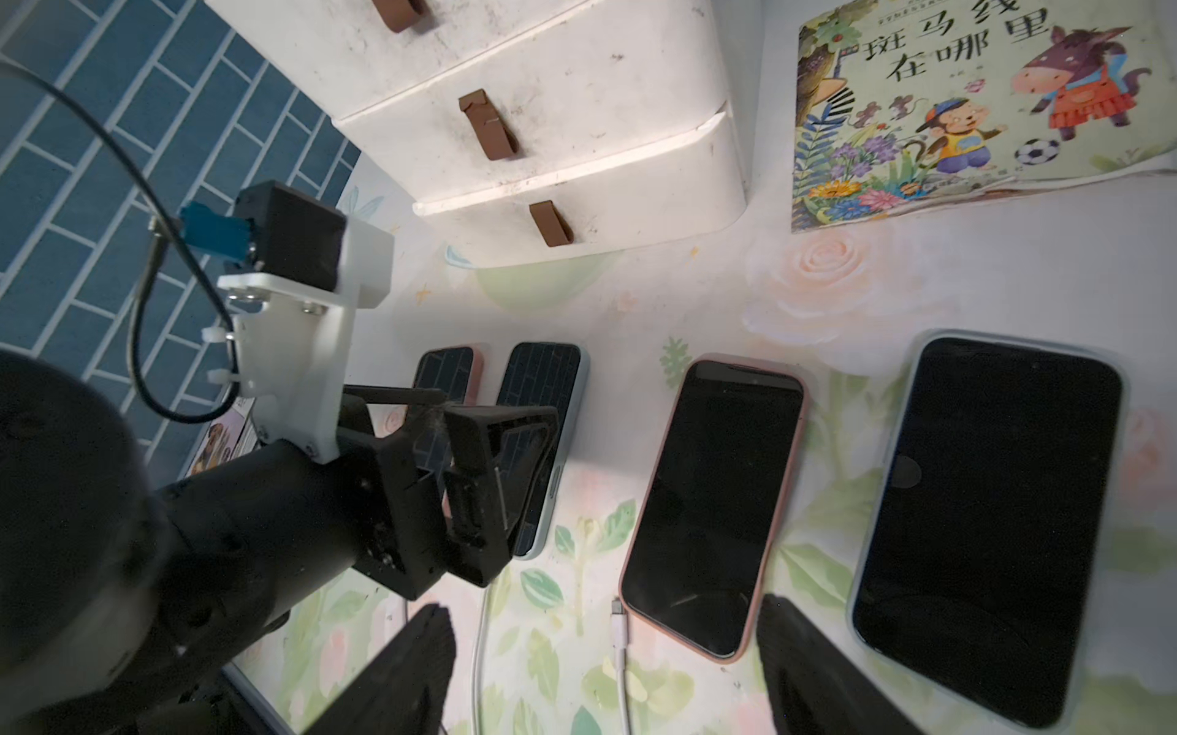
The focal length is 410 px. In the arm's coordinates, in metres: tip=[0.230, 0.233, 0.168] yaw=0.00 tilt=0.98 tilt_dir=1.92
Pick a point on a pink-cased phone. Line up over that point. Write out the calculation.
Pink-cased phone: pixel (713, 503)
Where the gripper would land: (729, 599)
Gap right in the picture ≈ -0.002 m
Gap up in the picture ≈ 0.046 m
Picture right, in the arm's axes = (cos(yaw), sin(yaw)) = (cos(0.00), sin(0.00)) = (1.000, 0.000)
Picture up, in the arm's axes = (-sin(yaw), cos(yaw)) = (0.000, 1.000)
Move = gap right * picture right + gap up * picture up = -0.002 * (1.000, 0.000) + 0.046 * (0.000, 1.000) = (-0.002, 0.046) m
Goal = tip + move = (0.230, 0.233) + (-0.002, 0.046) = (0.228, 0.279) m
Length of the move = sqrt((-0.002)^2 + 0.046^2) = 0.046 m
Already lined up (within 0.02 m)? 0.046 >= 0.02, so no
